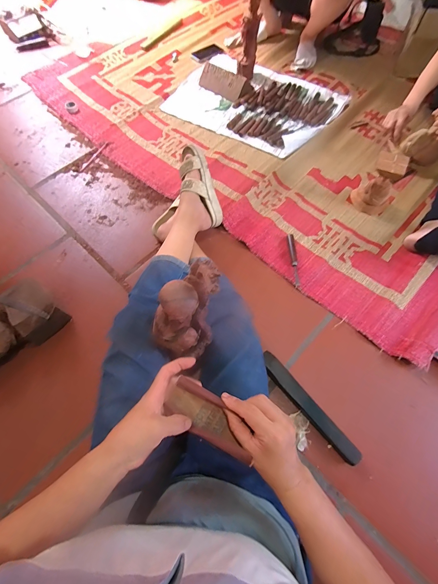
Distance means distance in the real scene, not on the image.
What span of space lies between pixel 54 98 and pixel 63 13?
68.1cm

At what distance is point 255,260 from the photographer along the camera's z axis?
85.2 cm

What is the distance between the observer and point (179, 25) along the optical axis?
4.703 feet

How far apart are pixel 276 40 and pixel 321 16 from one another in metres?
0.327

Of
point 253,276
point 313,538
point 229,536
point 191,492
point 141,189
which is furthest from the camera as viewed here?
point 141,189

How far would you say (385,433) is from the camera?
0.650 metres

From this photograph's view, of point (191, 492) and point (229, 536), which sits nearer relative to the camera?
point (229, 536)

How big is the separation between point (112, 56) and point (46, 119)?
481mm

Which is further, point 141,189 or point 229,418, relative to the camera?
point 141,189

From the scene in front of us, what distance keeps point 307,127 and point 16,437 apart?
1.356 meters

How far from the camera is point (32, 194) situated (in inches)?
38.75

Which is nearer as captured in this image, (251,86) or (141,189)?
(141,189)

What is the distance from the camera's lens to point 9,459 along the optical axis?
0.653m

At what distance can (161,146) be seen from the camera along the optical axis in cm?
106.3

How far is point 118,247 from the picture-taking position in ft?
2.894

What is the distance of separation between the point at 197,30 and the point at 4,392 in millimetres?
1782

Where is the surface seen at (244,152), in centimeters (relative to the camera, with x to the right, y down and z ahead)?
(9.5, -51.7, 103.7)

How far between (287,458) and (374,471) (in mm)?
433

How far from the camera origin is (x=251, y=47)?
1.130 m

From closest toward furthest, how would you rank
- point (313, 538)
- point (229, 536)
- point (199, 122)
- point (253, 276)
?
point (229, 536)
point (313, 538)
point (253, 276)
point (199, 122)

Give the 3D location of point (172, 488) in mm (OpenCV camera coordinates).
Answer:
(-67, 279, 399)

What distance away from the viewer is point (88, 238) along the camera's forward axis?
0.892 m

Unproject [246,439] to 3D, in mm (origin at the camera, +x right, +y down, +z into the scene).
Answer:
(34, 185, 349)
